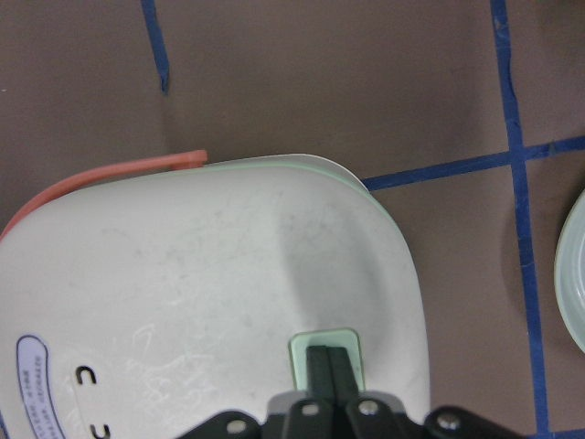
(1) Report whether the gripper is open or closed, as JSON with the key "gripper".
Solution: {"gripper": "closed"}
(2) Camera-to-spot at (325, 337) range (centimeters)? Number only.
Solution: 15.2
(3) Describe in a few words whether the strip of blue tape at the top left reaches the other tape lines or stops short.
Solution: Stops short
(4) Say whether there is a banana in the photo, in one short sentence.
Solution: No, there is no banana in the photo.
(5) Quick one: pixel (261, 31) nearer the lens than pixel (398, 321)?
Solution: no
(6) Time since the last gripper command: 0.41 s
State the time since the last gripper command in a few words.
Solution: 0.41 s
